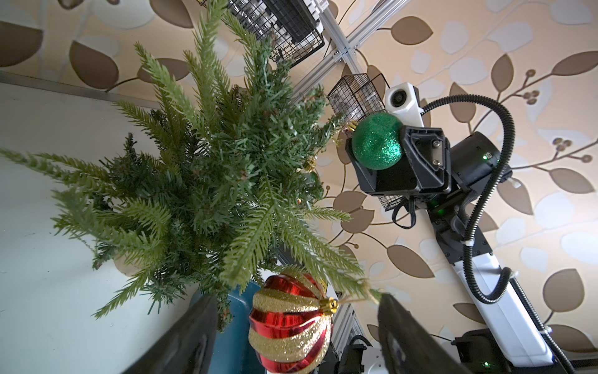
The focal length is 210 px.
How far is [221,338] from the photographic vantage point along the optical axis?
40.1 cm

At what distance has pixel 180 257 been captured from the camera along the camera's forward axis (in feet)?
0.673

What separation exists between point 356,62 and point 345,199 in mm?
443

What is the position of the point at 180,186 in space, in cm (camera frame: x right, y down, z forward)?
(-11.5, 0.0, 20.3)

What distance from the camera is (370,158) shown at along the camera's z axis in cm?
24.0

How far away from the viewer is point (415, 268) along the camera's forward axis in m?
0.697

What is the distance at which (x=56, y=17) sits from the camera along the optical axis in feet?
1.049

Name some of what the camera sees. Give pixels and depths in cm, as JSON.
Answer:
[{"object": "green glitter ornament", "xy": [377, 141], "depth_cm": 22.9}, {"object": "red-and-gold ribbed ornament", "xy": [291, 321], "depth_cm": 15.7}]

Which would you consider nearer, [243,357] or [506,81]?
[243,357]

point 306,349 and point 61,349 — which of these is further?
point 61,349

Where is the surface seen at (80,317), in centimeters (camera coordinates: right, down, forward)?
(-29.4, 16.6, 28.0)

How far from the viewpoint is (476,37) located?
1.814ft

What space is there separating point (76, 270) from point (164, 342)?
36.3 centimetres

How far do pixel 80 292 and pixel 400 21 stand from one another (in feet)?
3.044

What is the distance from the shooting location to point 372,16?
64.1cm

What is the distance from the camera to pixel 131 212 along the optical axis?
0.469 feet

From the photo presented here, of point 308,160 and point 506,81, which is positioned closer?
point 308,160

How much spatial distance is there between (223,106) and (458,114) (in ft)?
2.194
